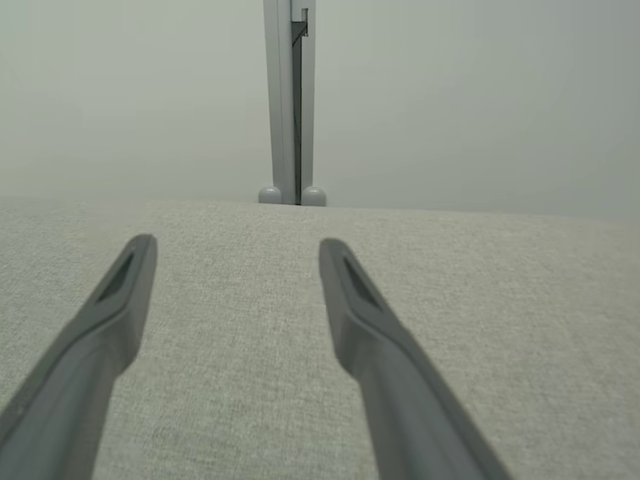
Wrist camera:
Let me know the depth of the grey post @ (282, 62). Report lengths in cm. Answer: 56.8
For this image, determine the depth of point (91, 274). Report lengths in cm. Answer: 26.5
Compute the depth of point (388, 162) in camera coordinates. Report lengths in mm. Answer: 633
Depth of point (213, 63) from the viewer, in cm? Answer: 56.9
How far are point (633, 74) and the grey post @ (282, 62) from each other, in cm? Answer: 42.6
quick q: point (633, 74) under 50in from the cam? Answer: yep
